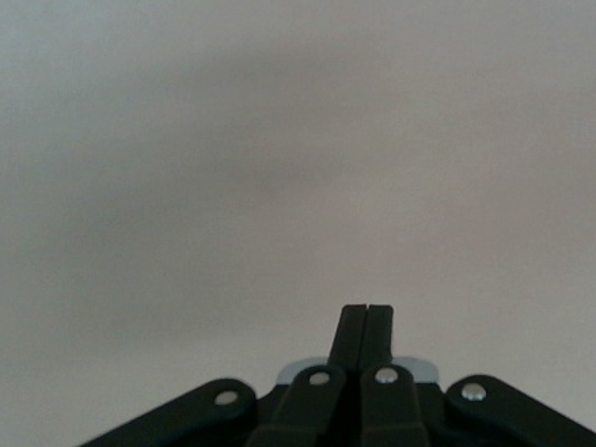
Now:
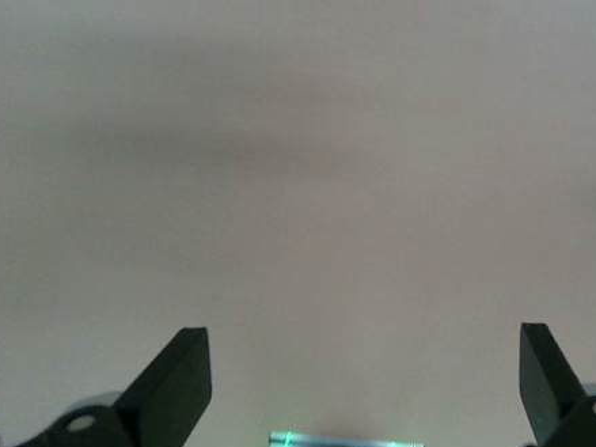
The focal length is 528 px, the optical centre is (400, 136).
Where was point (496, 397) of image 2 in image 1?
[517, 375]
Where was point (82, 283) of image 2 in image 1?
[105, 378]
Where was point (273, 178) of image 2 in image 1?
[236, 239]
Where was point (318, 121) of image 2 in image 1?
[257, 176]
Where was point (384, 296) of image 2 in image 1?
hidden
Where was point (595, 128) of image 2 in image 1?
[521, 101]
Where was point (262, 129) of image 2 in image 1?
[210, 198]
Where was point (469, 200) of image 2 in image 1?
[424, 205]
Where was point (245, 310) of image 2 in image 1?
[256, 361]
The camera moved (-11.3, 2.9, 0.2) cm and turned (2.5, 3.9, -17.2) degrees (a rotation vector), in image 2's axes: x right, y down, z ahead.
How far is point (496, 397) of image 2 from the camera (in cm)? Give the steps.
Match in image 1: (517, 375)
Lens distortion: small
Without the rotation = (517, 375) rotated by (-2.5, -3.9, 17.2) degrees = (402, 420)
Disparity in x = 402 - 496 = -94 px
Pixels from centre = 402 - 400 = 2 px
Depth = (focal length · move right - pixels from centre · move ahead) / disparity = (528 · (-11.3) - 2 · 0.2) / (-94) = (-5966.4 - 0.4) / (-94) = -5966.8 / (-94) = 63.5 cm
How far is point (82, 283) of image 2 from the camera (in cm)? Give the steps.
Match in image 1: (105, 378)
Lens distortion: small
Without the rotation = (105, 378) rotated by (-2.5, -3.9, 17.2) degrees = (-17, 307)
Disparity in x = -17 - 82 = -99 px
Pixels from centre = -17 - 400 = -417 px
Depth = (focal length · move right - pixels from centre · move ahead) / disparity = (528 · (-11.3) - (-417) · 0.2) / (-99) = (-5966.4 - (-83.4)) / (-99) = -5883 / (-99) = 59.4 cm
